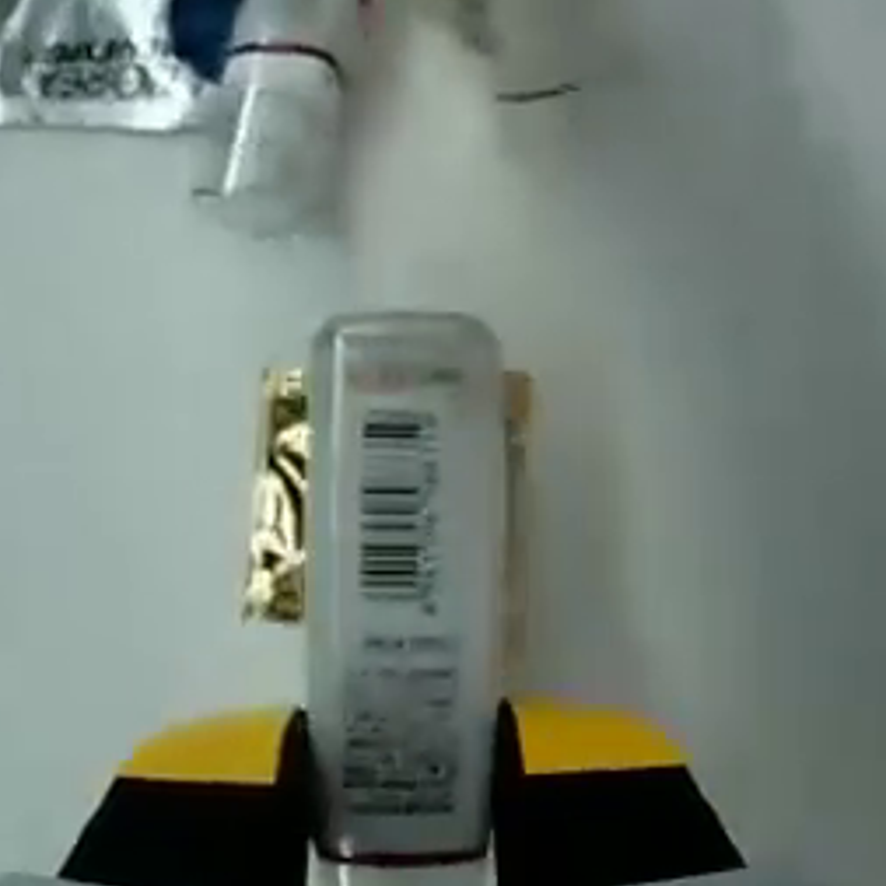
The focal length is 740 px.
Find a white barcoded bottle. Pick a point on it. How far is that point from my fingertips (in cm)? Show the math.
Where the fingertips would meet: at (360, 674), depth ≈ 12.4 cm
White barcoded bottle: at (407, 386), depth ≈ 10.5 cm
Ahead = object depth - fingertip depth = 10.5 - 12.4 = -1.9 cm
Right of the fingertips ≈ 0.7 cm
Down from the fingertips ≈ -5.1 cm
Distance = √(ahead² + right² + down²) = √((-1.9)² + 0.7² + (-5.1)²) = 5.5 cm
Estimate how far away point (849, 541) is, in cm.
15.2
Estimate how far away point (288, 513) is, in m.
0.176
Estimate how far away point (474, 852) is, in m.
0.094
